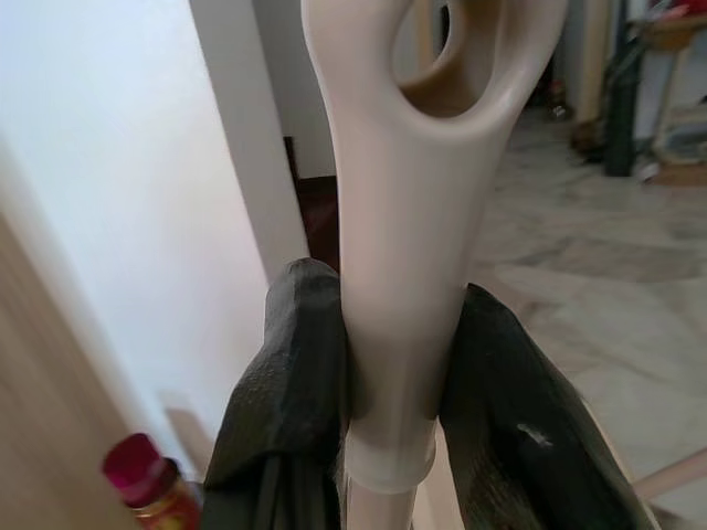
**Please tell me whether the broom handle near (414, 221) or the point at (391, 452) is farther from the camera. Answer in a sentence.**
Comparing how far the broom handle near (414, 221) and the point at (391, 452) are from the camera, the farther is the point at (391, 452).

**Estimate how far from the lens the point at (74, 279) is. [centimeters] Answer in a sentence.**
Looking through the camera, the point at (74, 279) is about 76.3 centimeters away.

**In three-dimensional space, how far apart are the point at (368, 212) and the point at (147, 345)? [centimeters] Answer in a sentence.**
Measured point to point, the point at (368, 212) and the point at (147, 345) are 82.7 centimeters apart.

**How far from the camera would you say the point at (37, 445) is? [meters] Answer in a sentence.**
The distance between the lens and the point at (37, 445) is 0.795 meters.

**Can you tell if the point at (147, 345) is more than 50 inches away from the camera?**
no

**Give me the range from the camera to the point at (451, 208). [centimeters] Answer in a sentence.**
Relative to the camera, the point at (451, 208) sits at a depth of 6.0 centimeters.

